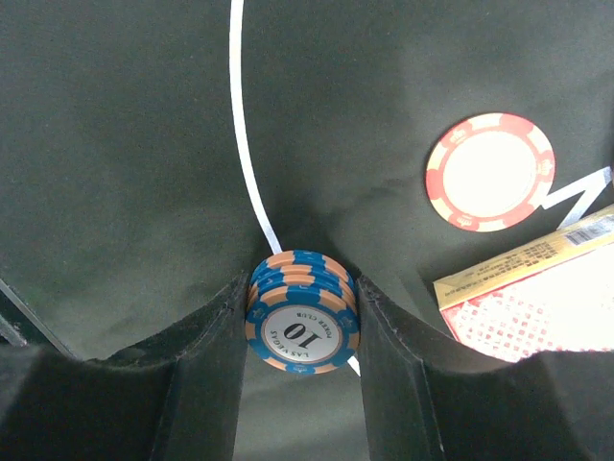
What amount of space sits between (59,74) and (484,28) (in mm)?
152

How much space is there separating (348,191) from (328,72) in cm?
4.1

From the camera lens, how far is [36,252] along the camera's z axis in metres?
0.18

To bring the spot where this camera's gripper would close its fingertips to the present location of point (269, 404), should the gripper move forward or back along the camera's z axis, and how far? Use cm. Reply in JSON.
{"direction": "forward", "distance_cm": 3.8}

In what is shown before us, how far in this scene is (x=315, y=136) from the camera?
0.436 ft

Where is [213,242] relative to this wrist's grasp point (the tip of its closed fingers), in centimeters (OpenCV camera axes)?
(-3.8, -1.6, 0.8)

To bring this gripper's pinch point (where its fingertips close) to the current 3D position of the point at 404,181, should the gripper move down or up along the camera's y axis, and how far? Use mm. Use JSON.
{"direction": "up", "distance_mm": 38}

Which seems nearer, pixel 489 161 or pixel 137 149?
pixel 489 161

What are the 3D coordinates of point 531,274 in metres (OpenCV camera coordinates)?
(0.070, 0.012, 0.116)

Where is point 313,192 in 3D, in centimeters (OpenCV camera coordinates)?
(0.2, -1.6, 14.1)

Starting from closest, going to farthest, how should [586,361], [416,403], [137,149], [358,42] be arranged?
[586,361] → [416,403] → [358,42] → [137,149]

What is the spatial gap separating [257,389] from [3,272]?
142 mm

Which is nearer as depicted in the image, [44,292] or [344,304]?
[344,304]

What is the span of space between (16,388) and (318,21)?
0.400 ft

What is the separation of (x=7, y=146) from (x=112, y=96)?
0.197 feet

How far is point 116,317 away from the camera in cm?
18.5

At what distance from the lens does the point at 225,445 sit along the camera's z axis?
0.330 feet

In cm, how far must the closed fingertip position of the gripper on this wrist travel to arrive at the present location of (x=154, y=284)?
7.3

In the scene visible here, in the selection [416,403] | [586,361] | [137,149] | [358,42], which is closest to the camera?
[586,361]

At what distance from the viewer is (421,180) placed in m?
0.13

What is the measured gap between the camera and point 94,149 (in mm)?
152

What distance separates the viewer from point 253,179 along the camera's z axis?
14.3 cm

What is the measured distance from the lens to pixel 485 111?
119 millimetres

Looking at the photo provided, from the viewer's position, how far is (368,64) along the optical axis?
0.397ft

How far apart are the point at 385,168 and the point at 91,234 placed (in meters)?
0.13

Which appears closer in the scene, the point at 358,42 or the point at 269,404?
the point at 358,42

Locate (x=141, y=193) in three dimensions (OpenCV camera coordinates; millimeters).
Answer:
(-69, -17, 156)
